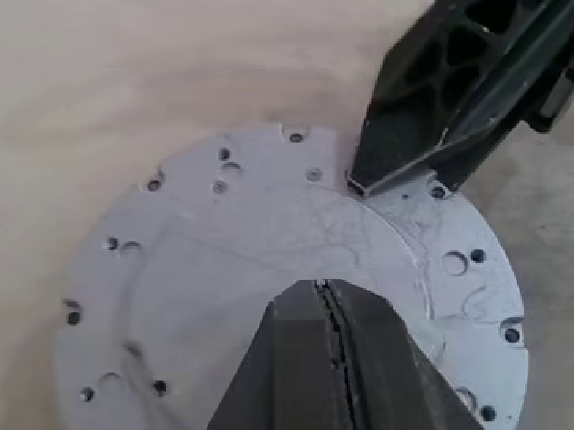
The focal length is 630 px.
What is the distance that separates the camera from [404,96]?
123 mm

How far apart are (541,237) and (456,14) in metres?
0.084

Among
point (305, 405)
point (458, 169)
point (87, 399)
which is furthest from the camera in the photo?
point (458, 169)

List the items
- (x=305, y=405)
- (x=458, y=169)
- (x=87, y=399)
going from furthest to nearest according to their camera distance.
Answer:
(x=458, y=169), (x=87, y=399), (x=305, y=405)

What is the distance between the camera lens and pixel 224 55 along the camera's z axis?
0.235m

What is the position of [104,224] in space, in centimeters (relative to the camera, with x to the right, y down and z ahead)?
(-3.6, 0.2, 12.3)

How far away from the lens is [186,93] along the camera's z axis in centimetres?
21.8

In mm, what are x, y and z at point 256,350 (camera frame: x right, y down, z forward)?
(-4, 17, 77)

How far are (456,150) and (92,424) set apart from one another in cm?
8.8

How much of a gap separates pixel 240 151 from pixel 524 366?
0.229 feet

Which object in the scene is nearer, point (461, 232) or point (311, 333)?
point (311, 333)

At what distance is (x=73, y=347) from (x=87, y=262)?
0.058 feet

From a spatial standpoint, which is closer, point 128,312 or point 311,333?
point 311,333

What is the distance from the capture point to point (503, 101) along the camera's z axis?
0.119 meters

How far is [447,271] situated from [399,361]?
0.184 ft

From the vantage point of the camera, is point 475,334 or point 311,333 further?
point 475,334

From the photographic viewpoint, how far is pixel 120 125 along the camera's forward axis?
20.6 centimetres

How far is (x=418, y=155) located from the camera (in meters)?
0.119

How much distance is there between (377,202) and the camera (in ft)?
0.428

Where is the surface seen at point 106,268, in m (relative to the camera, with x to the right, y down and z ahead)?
(-0.035, 0.010, 0.119)

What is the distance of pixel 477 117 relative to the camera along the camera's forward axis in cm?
11.9

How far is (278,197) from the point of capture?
128mm
